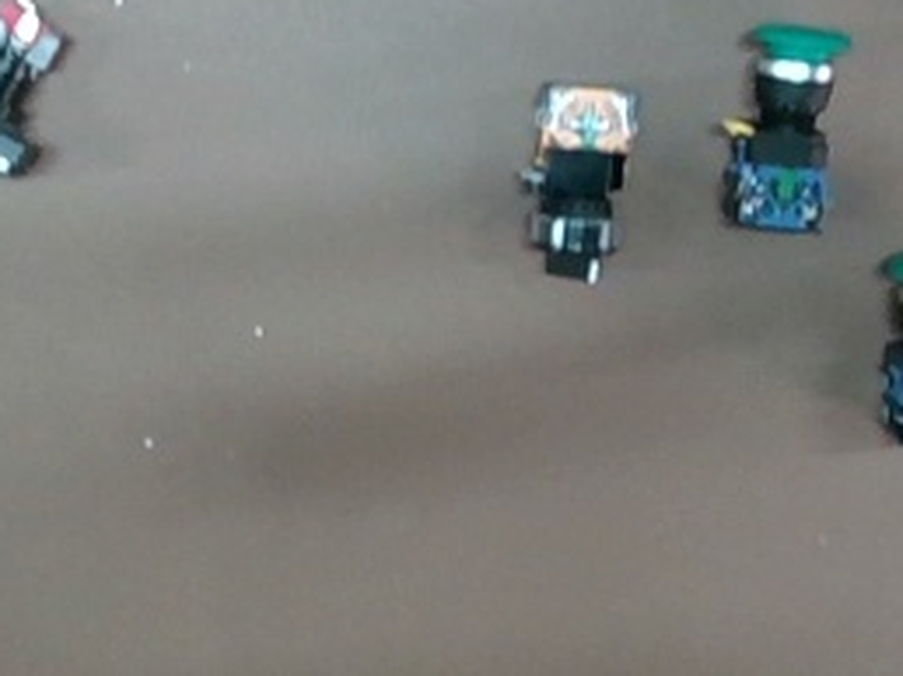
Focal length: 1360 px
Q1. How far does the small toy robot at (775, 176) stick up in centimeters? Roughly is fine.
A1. 3

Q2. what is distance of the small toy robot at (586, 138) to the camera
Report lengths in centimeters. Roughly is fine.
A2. 52

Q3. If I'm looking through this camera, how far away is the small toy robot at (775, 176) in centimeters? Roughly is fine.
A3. 52

